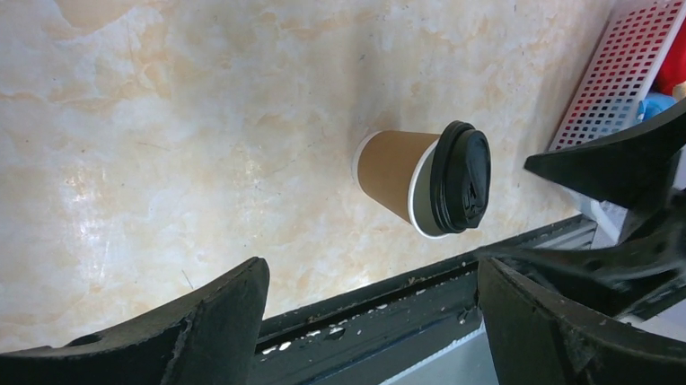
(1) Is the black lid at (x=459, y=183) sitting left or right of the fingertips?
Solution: With the gripper as reference, the black lid at (x=459, y=183) sits to the right.
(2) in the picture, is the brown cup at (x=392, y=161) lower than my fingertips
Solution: No.
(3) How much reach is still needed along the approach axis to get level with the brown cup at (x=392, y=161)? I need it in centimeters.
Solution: Ignoring sideways offset, the brown cup at (x=392, y=161) is ahead of the fingertips along the approach axis by 15cm.
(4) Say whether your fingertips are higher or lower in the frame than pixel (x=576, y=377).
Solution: The fingertips are higher in the frame.
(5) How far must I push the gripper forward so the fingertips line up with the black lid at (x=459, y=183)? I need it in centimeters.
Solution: In the gripper's forward direction, the gap from the tips to the black lid at (x=459, y=183) measures 12cm.
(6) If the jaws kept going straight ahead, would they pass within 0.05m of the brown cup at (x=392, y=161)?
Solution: no
